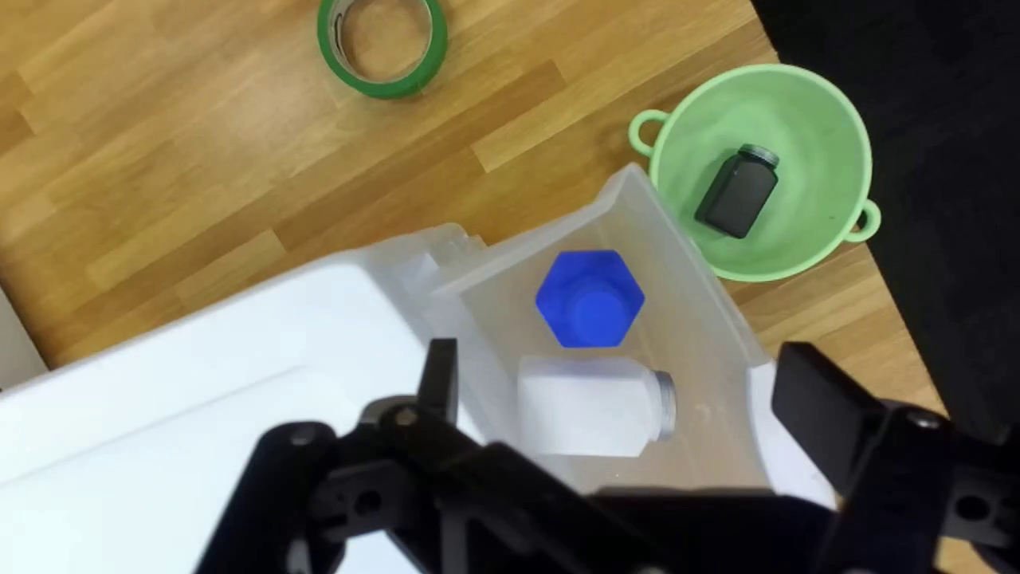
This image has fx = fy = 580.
The real-world width of the white bottle @ column 586, row 407 is close to 4.1 cm.
Side to side, the width of the black bottle @ column 737, row 194 is about 4.3 cm.
In the comparison between the white bottle @ column 586, row 407 and the lime-green bowl @ column 832, row 159, the closer to the camera is the white bottle.
Lengthwise, the white bottle @ column 586, row 407 comes in at around 6.7 cm.
In real life, the black bottle @ column 737, row 194 is about 7.1 cm long.
Along the camera's viewing axis, the blue bottle @ column 590, row 300 is 21.6 cm out.
The black bottle @ column 737, row 194 sits 44.7 cm from the camera.
